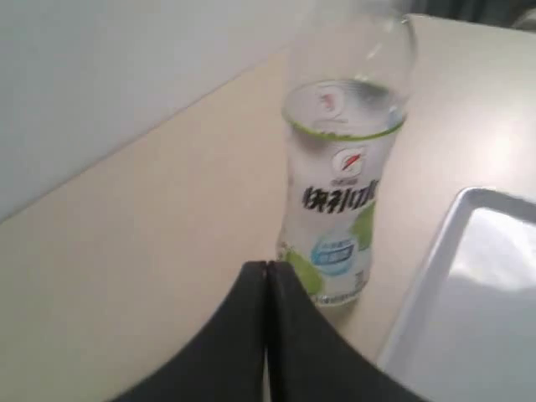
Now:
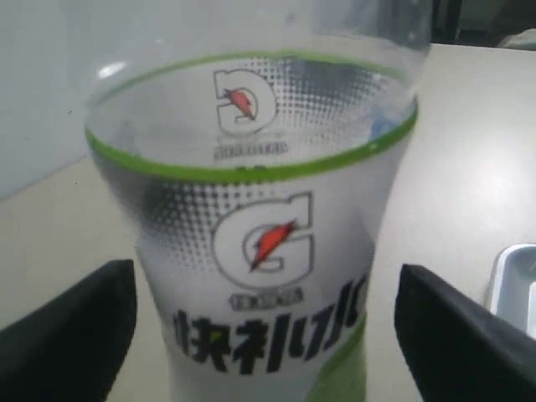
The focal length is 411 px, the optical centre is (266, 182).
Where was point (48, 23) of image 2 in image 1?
[169, 18]
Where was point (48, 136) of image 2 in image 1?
[162, 97]
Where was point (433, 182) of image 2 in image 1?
[428, 144]
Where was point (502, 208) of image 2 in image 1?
[471, 164]
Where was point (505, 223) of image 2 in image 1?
[470, 173]
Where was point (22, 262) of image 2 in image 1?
[166, 179]
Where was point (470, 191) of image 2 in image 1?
[452, 152]
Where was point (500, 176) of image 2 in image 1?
[476, 142]
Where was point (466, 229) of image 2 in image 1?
[444, 176]
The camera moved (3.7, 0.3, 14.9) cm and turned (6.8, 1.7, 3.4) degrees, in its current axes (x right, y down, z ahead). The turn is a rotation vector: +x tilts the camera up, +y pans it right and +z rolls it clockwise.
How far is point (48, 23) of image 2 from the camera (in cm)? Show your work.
Same point in image 1: (169, 18)
Lens distortion: small
Without the rotation = (169, 18) rotated by (-6.8, -1.7, -3.4) degrees = (152, 77)
Parallax in x = 152 - 48 = 104 px
Pixels from centre = 152 - 266 = -114 px
Depth = (focal length * move right - pixels from centre * move ahead) / parallax = (411 * 3.7 - (-114) * 14.9) / 104 = (1520.7 - (-1698.6)) / 104 = 3219.3 / 104 = 31.0 cm
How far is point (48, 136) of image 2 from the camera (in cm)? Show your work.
Same point in image 1: (162, 97)
Lens distortion: small
Without the rotation = (162, 97) rotated by (-6.8, -1.7, -3.4) degrees = (147, 153)
Parallax in x = 147 - 48 = 99 px
Pixels from centre = 147 - 266 = -119 px
Depth = (focal length * move right - pixels from centre * move ahead) / parallax = (411 * 3.7 - (-119) * 14.9) / 99 = (1520.7 - (-1773.1)) / 99 = 3293.8 / 99 = 33.3 cm
